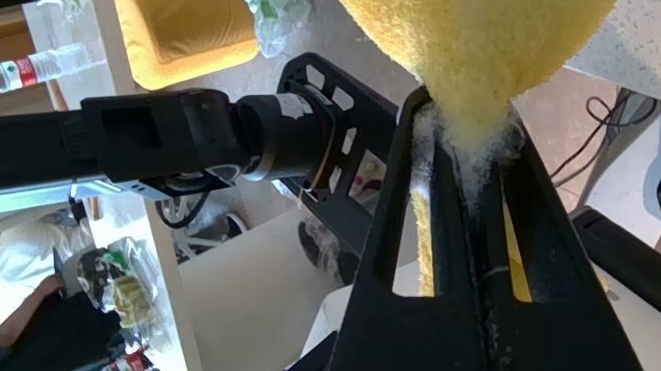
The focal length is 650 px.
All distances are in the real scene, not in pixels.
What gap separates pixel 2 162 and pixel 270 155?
0.743 ft

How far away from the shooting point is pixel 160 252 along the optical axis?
1.518 metres

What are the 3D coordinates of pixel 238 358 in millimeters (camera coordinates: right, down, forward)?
(-271, 517, 2029)

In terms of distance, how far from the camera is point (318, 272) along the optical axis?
7.392 feet

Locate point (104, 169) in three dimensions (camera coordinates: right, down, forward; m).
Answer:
(-0.172, -0.014, 0.515)

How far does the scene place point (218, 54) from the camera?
2372mm

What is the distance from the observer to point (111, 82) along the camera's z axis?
1271 millimetres

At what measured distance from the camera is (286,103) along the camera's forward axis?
645mm

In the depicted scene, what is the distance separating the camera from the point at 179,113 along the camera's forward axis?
55.9 centimetres

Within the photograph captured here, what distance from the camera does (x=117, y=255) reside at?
178.3 cm

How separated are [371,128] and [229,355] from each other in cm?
154.3

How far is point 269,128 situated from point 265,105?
0.99 inches

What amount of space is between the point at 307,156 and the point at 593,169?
2.446 ft

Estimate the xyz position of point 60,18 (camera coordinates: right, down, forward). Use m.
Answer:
(-0.556, -0.349, 1.371)

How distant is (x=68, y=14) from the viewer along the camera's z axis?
131.5 cm

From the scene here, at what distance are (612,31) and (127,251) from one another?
1557 millimetres

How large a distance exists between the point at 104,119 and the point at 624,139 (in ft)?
2.970

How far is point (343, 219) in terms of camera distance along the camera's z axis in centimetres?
67.4
